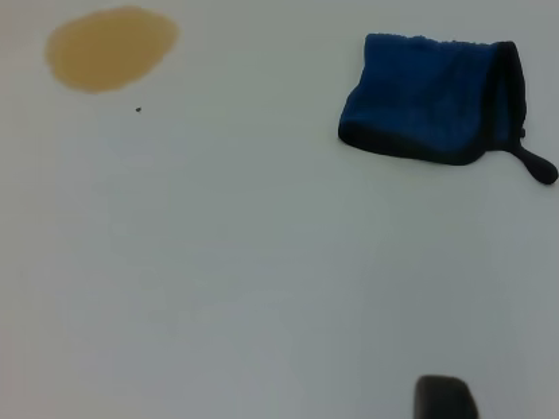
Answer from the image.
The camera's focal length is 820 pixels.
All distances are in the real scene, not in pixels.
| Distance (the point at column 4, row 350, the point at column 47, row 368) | 2.9 centimeters |
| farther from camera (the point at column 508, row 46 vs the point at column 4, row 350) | the point at column 508, row 46 |
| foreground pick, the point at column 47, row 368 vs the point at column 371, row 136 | the point at column 47, row 368 |
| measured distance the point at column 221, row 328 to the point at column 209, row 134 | 15.1 centimeters |
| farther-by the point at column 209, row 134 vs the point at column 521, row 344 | 9.0 centimeters |
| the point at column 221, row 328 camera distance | 50.6 centimeters |
